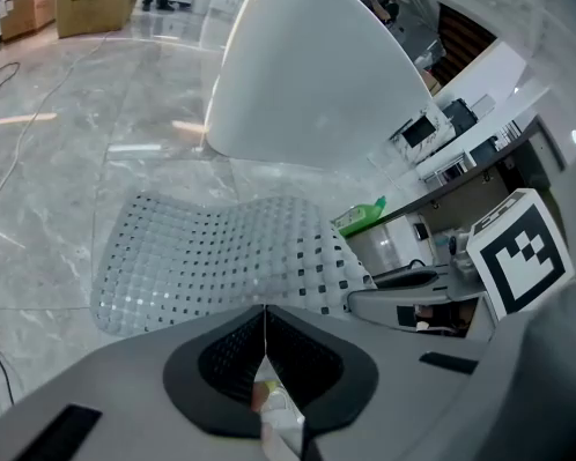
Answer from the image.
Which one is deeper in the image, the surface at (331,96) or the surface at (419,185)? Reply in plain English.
The surface at (419,185) sits farther back.
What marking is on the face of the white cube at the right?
A black-and-white square fiducial pattern
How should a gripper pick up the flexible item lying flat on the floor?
Pinch it by an edge and lift slowly, since it is likely to bend and sag.
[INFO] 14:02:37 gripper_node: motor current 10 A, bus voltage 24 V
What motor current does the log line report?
The log line reports a motor current of 10 A.
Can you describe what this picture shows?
A wide-angle, tilted view past a gripper shows a grey mat full of holes on a shiny tiled bathroom-like floor, with a white curved fixture, a green bottle and a cube with a black-and-white marker nearby.
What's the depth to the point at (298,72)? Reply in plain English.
The point at (298,72) sits about 13.3 inches away.
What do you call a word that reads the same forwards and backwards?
A word that reads the same in both directions is called a palindrome.
